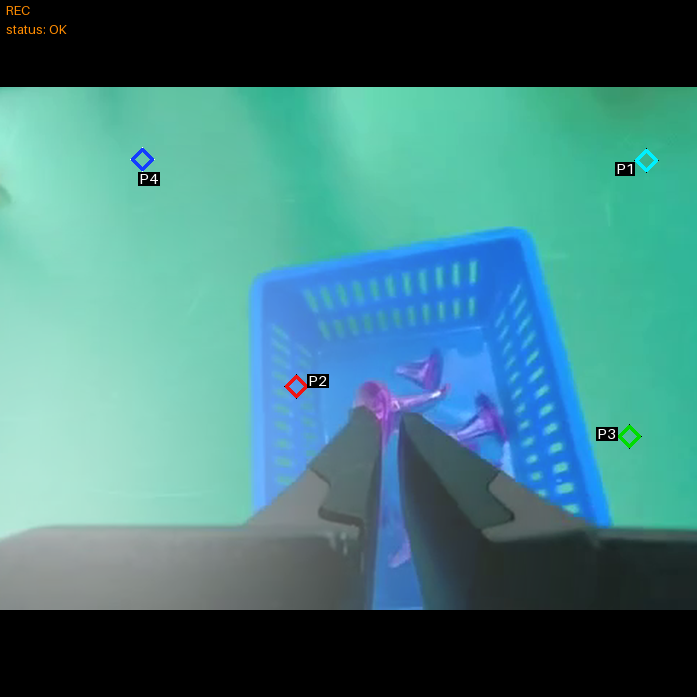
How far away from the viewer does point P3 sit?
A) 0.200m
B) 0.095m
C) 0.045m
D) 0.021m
A

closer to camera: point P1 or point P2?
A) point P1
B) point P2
B

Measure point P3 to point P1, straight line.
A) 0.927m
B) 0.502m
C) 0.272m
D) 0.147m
D

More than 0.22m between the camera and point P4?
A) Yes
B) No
A

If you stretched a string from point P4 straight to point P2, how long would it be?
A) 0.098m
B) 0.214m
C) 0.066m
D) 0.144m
B

